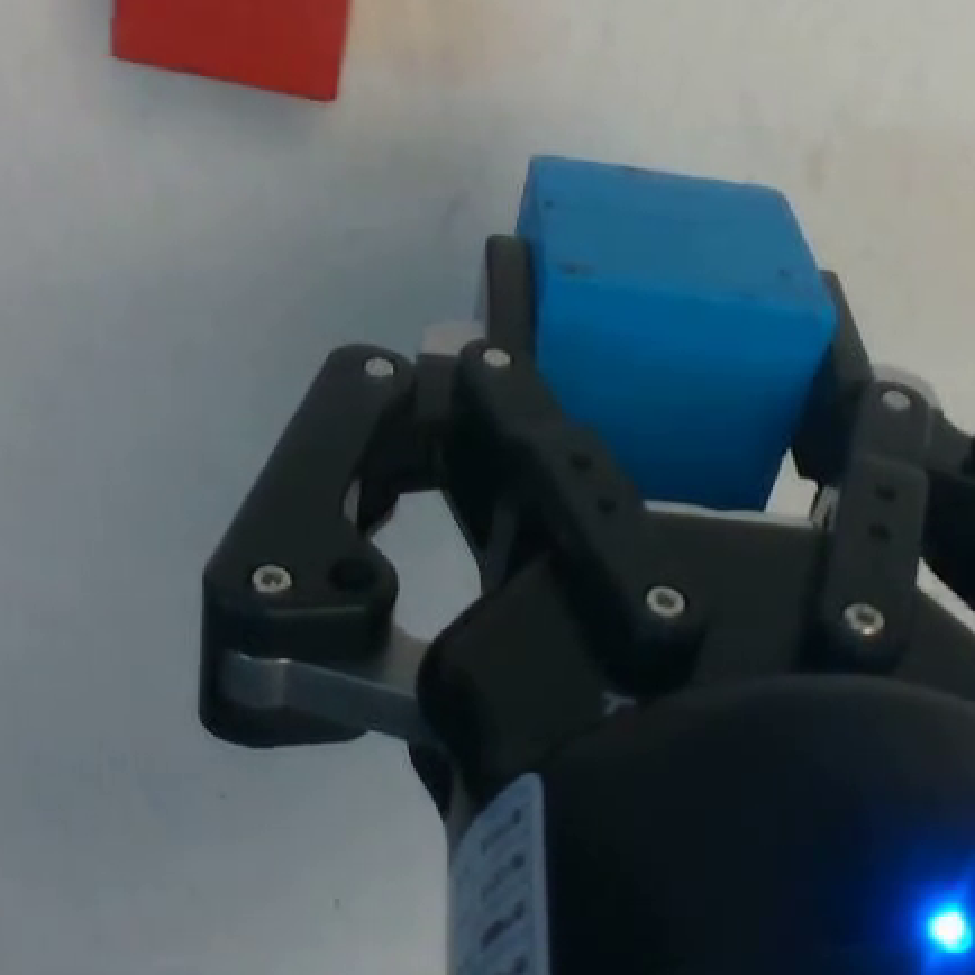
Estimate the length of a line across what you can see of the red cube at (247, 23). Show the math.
Actual size ≈ 4.9 cm
Edges: (113, 23), (347, 23)
Apparent size = 347 − 113 = 234 px
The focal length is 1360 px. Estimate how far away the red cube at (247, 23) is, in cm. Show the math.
Distance from the camera = focal length × actual size / apparent size = 1360 × 4.9 / 234 = 28.5 cm
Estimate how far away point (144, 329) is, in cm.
38.8
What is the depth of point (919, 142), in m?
0.362
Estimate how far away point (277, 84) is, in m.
0.302
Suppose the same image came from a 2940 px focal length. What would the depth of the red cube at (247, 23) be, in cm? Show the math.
Distance from the camera = focal length × actual size / apparent size = 2940 × 4.9 / 234 = 61.6 cm
